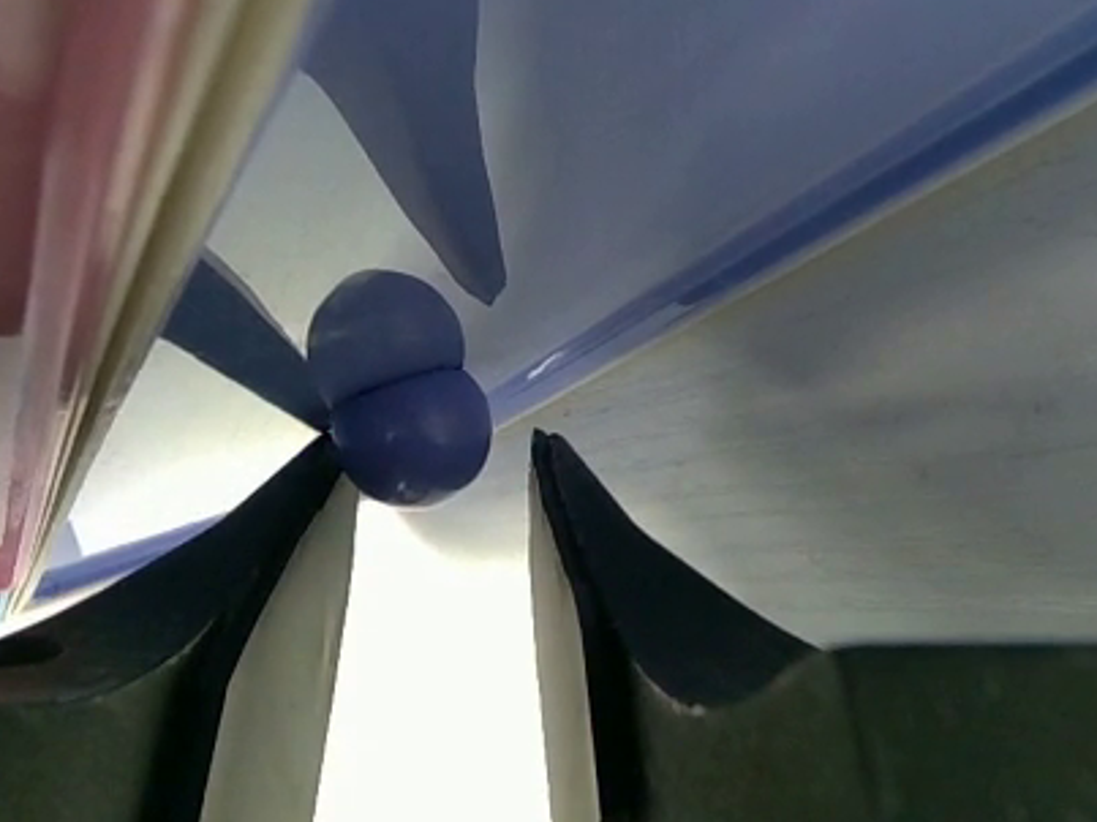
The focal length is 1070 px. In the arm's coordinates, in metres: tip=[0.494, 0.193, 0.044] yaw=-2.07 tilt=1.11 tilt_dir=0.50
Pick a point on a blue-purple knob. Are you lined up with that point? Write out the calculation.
Blue-purple knob: pixel (412, 423)
Going straight down, the gripper lands at: (584, 424)
Gap right in the picture ~ 0.007 m (measured parallel to the ground, though from here the point appears left of the landing spot)
Gap up in the picture ~ 0.011 m
Picture right, in the arm's axes = (cos(yaw), sin(yaw)) = (cos(-2.07), sin(-2.07)) = (-0.479, -0.878)
Picture up, in the arm's axes = (-sin(yaw), cos(yaw)) = (0.878, -0.479)
Move = gap right * picture right + gap up * picture up = 0.007 * (-0.479, -0.878) + 0.011 * (0.878, -0.479) = (0.006, -0.011) m
New position = tip + move = (0.494, 0.193) + (0.006, -0.011) = (0.500, 0.182) m
Distance to move = sqrt(0.006**2 + (-0.011)**2) = 0.013 m
Lined up (within 0.02 m)? 0.013 < 0.02, so yes
